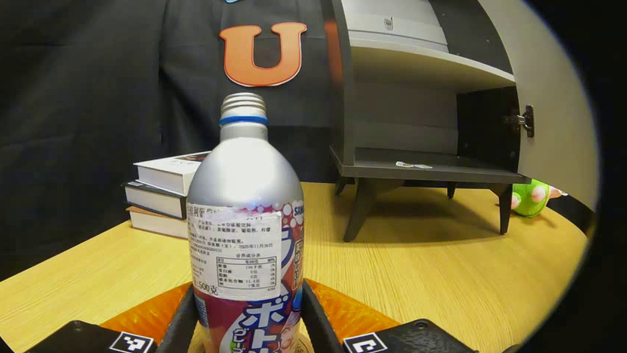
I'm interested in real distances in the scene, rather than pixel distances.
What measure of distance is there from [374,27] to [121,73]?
79.2cm

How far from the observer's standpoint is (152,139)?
655mm

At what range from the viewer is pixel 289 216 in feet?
0.326

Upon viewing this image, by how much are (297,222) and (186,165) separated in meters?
0.332

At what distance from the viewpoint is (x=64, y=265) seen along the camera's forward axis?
0.168 metres

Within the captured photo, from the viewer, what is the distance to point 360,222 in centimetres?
36.6

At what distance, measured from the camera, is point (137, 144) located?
0.607 meters

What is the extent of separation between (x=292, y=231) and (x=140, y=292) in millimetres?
232

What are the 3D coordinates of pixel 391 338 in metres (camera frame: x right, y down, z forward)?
(0.037, 0.071, 0.070)

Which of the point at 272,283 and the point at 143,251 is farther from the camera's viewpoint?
the point at 143,251

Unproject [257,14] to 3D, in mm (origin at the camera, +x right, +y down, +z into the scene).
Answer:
(-161, -700, 685)

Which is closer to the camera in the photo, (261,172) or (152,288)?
(261,172)

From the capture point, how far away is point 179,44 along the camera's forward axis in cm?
63.8

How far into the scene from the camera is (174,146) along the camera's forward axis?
0.733 m

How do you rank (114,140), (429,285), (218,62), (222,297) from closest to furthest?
(222,297) < (429,285) < (114,140) < (218,62)

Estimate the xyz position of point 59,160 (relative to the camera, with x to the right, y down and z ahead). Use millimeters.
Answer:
(-718, -60, 382)

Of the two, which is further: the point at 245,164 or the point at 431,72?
the point at 431,72

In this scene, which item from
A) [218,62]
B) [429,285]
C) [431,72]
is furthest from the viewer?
[218,62]

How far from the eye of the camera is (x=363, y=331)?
8.1 centimetres

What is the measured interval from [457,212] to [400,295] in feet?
1.182

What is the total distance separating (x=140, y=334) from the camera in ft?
0.189

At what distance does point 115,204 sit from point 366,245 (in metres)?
0.746

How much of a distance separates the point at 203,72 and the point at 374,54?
0.634 metres
